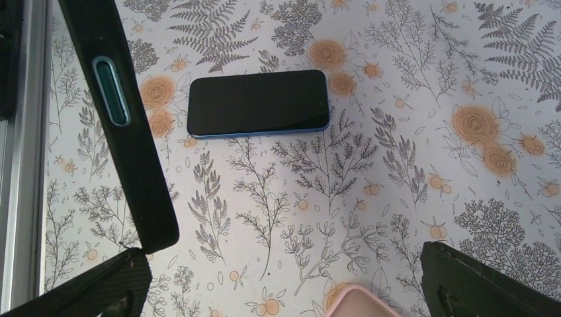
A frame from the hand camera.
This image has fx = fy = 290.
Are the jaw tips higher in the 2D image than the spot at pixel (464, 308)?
Yes.
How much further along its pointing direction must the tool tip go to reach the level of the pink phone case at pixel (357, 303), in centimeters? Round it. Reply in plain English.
The remaining forward travel before the fingers are even with the pink phone case at pixel (357, 303) is 9 cm.
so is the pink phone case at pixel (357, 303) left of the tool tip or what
No
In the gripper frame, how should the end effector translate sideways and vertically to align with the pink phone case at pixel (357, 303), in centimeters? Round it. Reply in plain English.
In the tool frame, pointing the fingers straight at the pink phone case at pixel (357, 303) calls for a shift of 6 cm right and 14 cm down.
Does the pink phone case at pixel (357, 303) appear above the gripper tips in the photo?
No.
